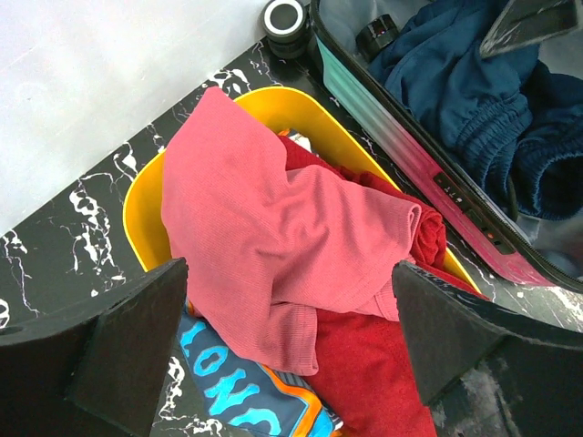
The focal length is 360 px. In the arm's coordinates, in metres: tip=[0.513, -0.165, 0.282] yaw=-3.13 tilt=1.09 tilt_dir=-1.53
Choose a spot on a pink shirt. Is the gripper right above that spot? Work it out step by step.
Pink shirt: at (272, 228)
Going straight down, the gripper lands at: (297, 284)
Gap right in the image ~ -0.019 m
Gap up in the image ~ 0.039 m
Image right, in the arm's axes = (cos(yaw), sin(yaw)) = (cos(-3.13), sin(-3.13)) = (-1.000, -0.012)
Image up, in the arm's axes = (-sin(yaw), cos(yaw)) = (0.012, -1.000)
Move = gap right * image right + gap up * image up = -0.019 * (-1.000, -0.012) + 0.039 * (0.012, -1.000) = (0.019, -0.039) m
Target = tip + move = (0.513, -0.165) + (0.019, -0.039) = (0.532, -0.204) m
Distance to move = sqrt(0.019**2 + (-0.039)**2) = 0.043 m
Lined up (within 0.02 m)? 0.043 >= 0.02, so no
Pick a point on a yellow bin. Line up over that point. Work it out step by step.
Yellow bin: at (147, 209)
Going straight down, the gripper lands at: (297, 284)
Gap right in the image ~ -0.142 m
Gap up in the image ~ 0.069 m
Image right, in the arm's axes = (cos(yaw), sin(yaw)) = (cos(-3.13), sin(-3.13)) = (-1.000, -0.012)
Image up, in the arm's axes = (-sin(yaw), cos(yaw)) = (0.012, -1.000)
Move = gap right * image right + gap up * image up = -0.142 * (-1.000, -0.012) + 0.069 * (0.012, -1.000) = (0.143, -0.067) m
Target = tip + move = (0.513, -0.165) + (0.143, -0.067) = (0.656, -0.232) m
Distance to move = sqrt(0.143**2 + (-0.067)**2) = 0.158 m
Lined up before the move (within 0.02 m)? 0.158 >= 0.02, so no
